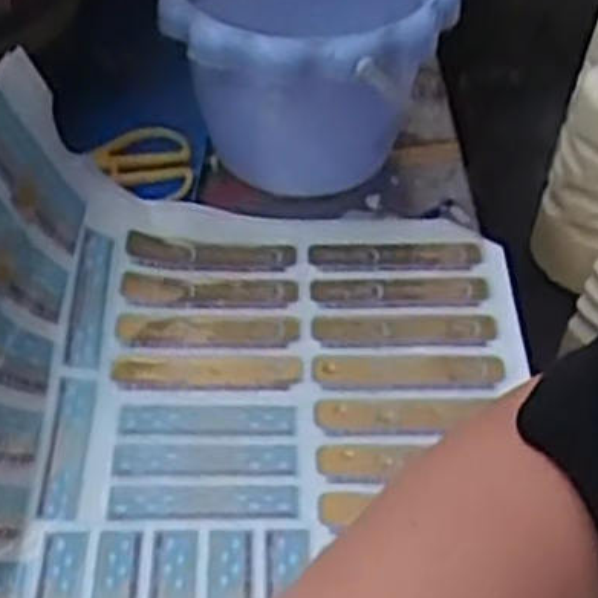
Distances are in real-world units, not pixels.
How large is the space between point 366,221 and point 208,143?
0.11 m

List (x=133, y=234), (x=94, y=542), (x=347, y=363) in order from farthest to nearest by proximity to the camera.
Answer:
1. (x=133, y=234)
2. (x=347, y=363)
3. (x=94, y=542)

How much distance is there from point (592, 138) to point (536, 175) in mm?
231

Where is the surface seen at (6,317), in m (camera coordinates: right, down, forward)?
(-0.141, 0.009, 0.530)

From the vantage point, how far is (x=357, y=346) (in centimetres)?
56.2

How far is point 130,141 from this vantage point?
666mm

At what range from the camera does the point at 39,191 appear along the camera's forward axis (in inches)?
21.54

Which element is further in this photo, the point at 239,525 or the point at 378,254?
the point at 378,254

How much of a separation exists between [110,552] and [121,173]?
0.26 meters

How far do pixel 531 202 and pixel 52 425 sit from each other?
73.4cm

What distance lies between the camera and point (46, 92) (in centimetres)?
54.1

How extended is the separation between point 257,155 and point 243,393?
16.5cm

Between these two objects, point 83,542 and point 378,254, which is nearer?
point 83,542

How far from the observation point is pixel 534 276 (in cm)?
101.2

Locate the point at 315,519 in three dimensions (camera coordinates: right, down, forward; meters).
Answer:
(0.008, 0.098, 0.484)

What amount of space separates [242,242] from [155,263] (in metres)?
0.05

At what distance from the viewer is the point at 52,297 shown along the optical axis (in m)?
0.56

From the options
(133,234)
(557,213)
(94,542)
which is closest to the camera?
(94,542)

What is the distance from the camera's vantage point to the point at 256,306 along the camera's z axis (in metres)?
0.58

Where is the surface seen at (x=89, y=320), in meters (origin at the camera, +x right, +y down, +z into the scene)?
(-0.107, 0.011, 0.562)

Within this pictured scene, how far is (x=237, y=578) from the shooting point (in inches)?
17.86

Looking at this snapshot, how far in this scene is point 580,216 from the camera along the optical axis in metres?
0.96

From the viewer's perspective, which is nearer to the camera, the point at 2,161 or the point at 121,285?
the point at 2,161
